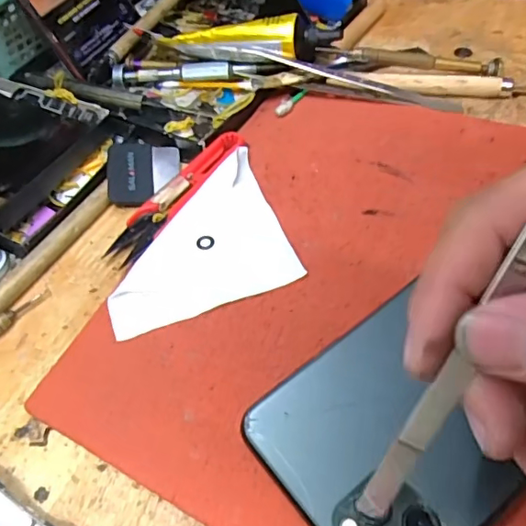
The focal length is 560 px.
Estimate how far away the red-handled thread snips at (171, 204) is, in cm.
30.0
